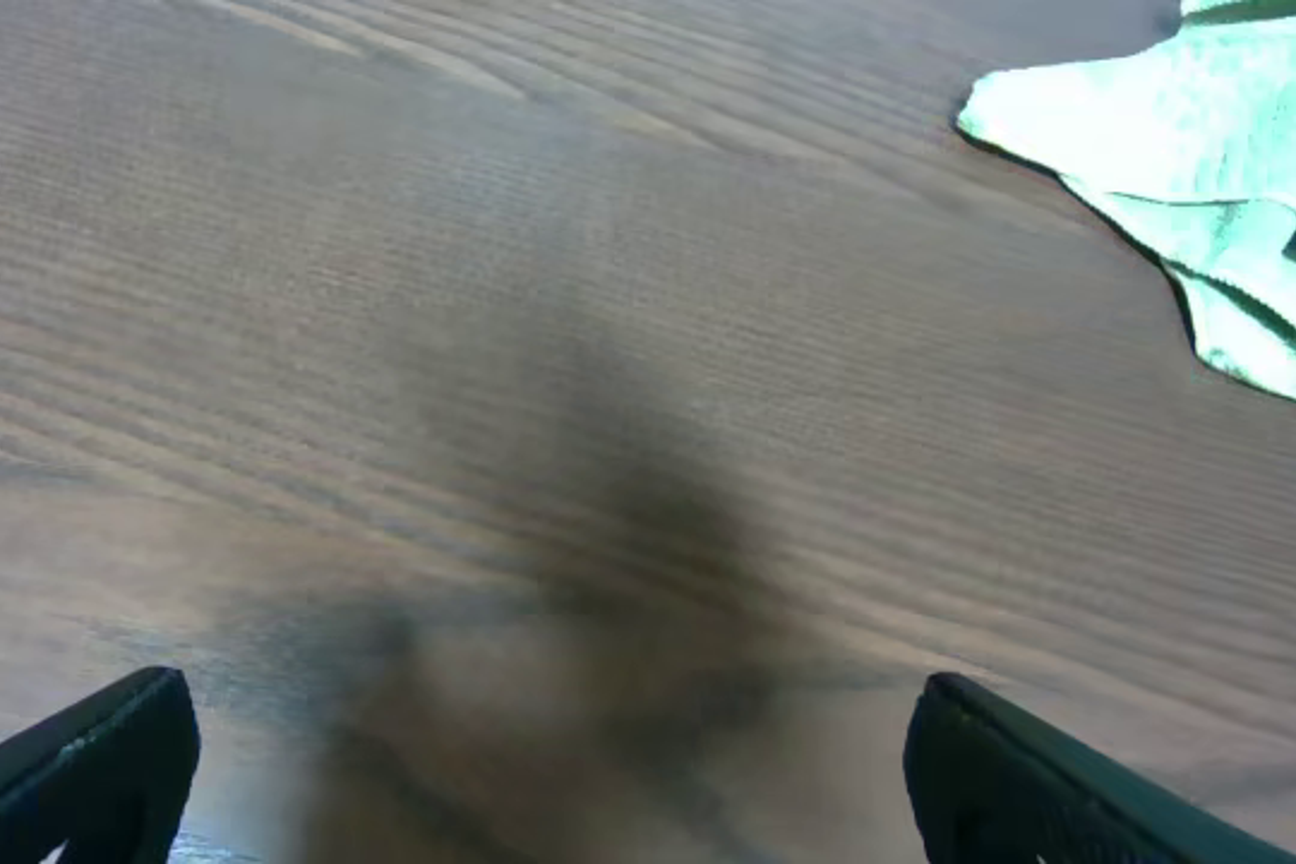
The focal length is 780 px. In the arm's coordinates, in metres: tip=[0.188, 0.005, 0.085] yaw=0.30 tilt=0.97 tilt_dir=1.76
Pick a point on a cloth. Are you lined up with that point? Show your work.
Cloth: pixel (1165, 128)
Spot straight below the gripper: (465, 782)
Gap right in the picture ~ 0.291 m
Gap up in the picture ~ 0.269 m
Picture right, in the arm's axes = (cos(yaw), sin(yaw)) = (cos(0.30), sin(0.30)) = (0.955, 0.296)
Picture up, in the arm's axes = (-sin(yaw), cos(yaw)) = (-0.296, 0.955)
Move = gap right * picture right + gap up * picture up = 0.291 * (0.955, 0.296) + 0.269 * (-0.296, 0.955) = (0.198, 0.343) m
Target = tip + move = (0.188, 0.005) + (0.198, 0.343) = (0.386, 0.348) m
Length of the move = sqrt(0.198**2 + 0.343**2) = 0.396 m
Lined up (within 0.02 m)? 0.396 >= 0.02, so no
